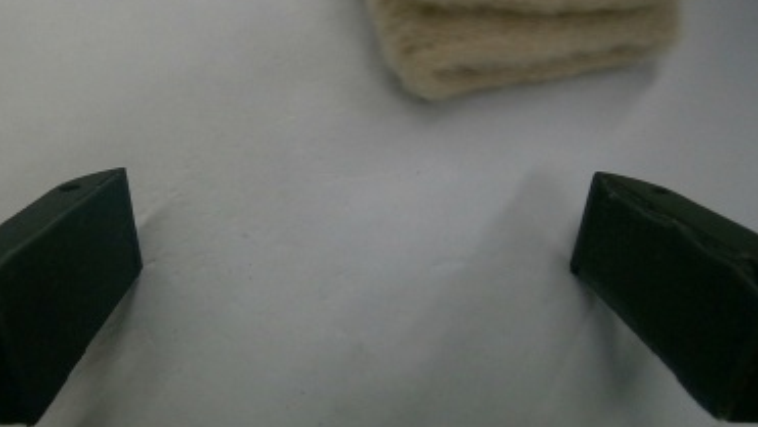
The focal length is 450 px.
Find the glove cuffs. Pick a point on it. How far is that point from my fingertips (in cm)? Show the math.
Where the fingertips would meet: at (366, 206), depth: about 11.2 cm
Glove cuffs: at (526, 35), depth: about 10.5 cm
Ahead = object depth - fingertip depth = 10.5 - 11.2 = -0.7 cm
Right of the fingertips: about 3.8 cm
Down from the fingertips: about -4.1 cm
Total distance = sqrt(ahead^2 + right^2 + down^2) = sqrt((-0.7)^2 + 3.8^2 + (-4.1)^2) = 5.6 cm
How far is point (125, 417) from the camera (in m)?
0.084
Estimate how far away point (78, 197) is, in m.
0.070
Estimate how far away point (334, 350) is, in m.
0.089
